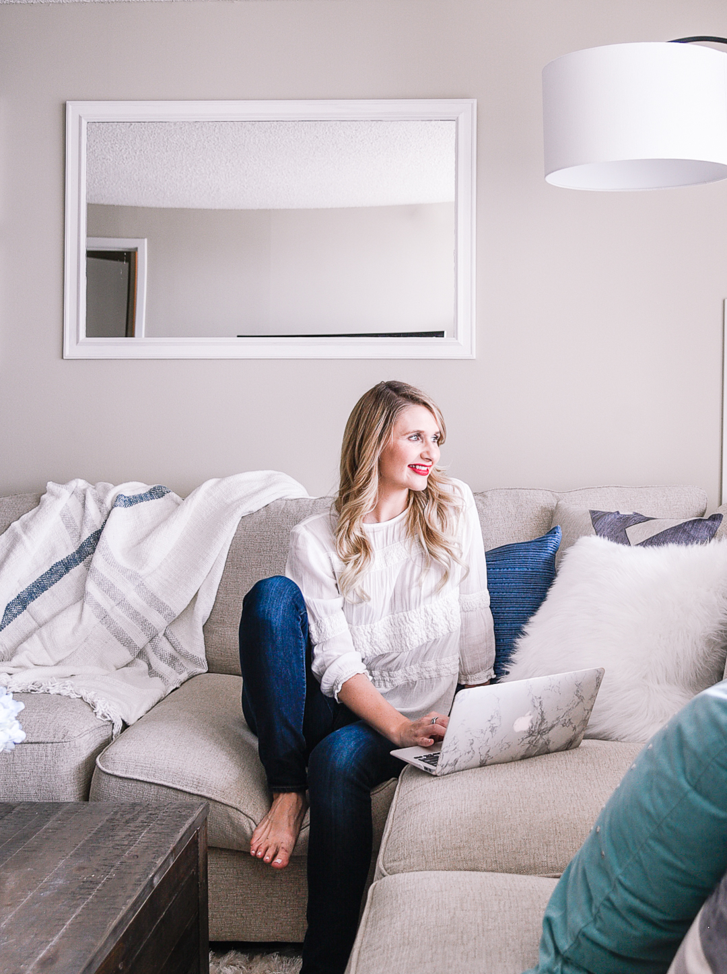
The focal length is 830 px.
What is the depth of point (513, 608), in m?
1.835
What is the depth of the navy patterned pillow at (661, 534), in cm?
192.8
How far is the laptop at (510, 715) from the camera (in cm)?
136.1
